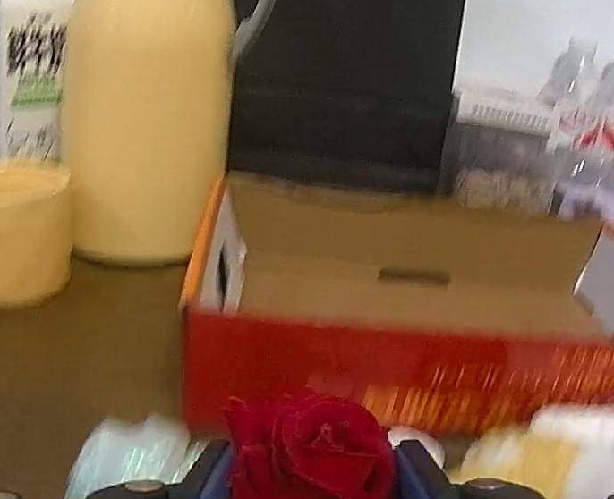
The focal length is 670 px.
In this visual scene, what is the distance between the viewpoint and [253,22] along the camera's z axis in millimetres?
484

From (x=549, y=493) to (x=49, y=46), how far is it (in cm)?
53.6

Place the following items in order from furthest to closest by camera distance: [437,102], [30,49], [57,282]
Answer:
1. [437,102]
2. [30,49]
3. [57,282]

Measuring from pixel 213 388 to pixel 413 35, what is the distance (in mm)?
419

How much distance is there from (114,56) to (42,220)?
0.437 feet

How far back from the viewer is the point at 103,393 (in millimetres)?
349

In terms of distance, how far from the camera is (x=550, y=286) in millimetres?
556

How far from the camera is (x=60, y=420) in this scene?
1.052 feet

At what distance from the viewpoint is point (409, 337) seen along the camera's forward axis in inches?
12.21

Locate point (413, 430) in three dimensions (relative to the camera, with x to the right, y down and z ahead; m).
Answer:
(0.054, 0.093, 0.331)

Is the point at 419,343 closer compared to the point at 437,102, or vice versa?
the point at 419,343

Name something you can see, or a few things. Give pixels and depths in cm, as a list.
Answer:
- yellow mug (9, 250): 41.0 cm
- milk carton (31, 54): 54.8 cm
- open red cardboard box (456, 375): 32.0 cm
- iridescent bag (133, 456): 22.9 cm
- yellow thermos jug (151, 98): 47.7 cm
- black paper bag (348, 35): 61.3 cm

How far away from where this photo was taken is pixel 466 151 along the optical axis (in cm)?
63.8

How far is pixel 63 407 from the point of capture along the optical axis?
0.332 meters

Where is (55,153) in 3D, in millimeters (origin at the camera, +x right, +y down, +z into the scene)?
(-235, -92, 590)

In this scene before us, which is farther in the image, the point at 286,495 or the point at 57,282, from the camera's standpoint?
the point at 57,282

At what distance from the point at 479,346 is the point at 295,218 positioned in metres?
0.243

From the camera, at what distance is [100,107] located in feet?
1.563
